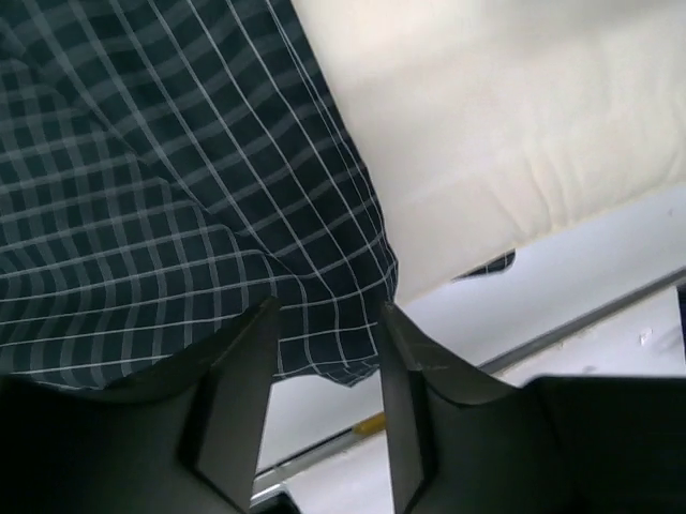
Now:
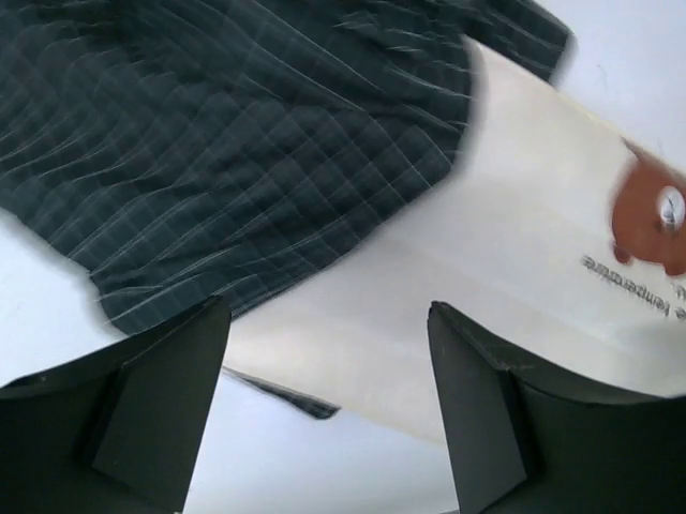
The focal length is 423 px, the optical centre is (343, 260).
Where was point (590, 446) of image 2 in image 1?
on the gripper
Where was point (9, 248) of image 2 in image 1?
out of view
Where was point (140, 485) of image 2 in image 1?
on the gripper
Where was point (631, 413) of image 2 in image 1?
on the gripper
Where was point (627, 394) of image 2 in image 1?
on the gripper
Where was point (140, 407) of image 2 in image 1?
on the gripper
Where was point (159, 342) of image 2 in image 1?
on the gripper
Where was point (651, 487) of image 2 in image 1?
on the gripper
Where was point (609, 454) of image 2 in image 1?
on the gripper
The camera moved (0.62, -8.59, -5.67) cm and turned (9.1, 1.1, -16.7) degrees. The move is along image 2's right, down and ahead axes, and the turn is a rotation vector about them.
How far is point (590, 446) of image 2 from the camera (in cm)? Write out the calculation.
Same point in image 1: it moves with the camera, so can't triangulate
Depth by eye ~ 5.2 cm
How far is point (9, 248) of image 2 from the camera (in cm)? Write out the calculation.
Same point in image 1: out of view, so can't triangulate
Depth by eye ~ 32.1 cm
